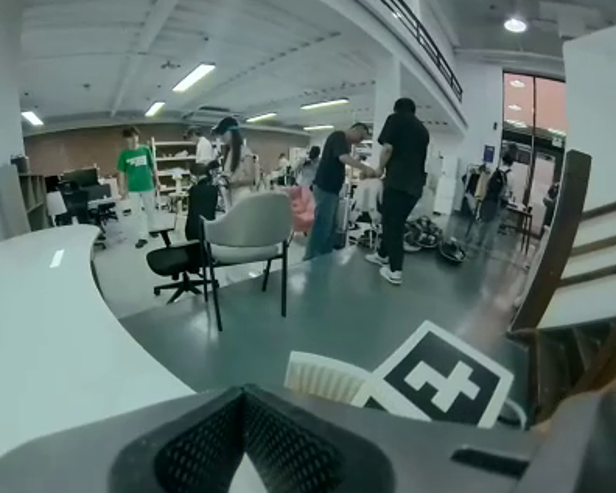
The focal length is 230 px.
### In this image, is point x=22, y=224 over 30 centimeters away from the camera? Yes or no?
yes

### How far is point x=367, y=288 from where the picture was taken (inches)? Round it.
80 inches

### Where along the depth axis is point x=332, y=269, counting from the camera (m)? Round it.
2.32 meters

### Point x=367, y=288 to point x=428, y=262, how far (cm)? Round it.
130 centimeters

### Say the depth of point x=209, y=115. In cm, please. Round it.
531 centimeters

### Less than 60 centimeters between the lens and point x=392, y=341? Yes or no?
no

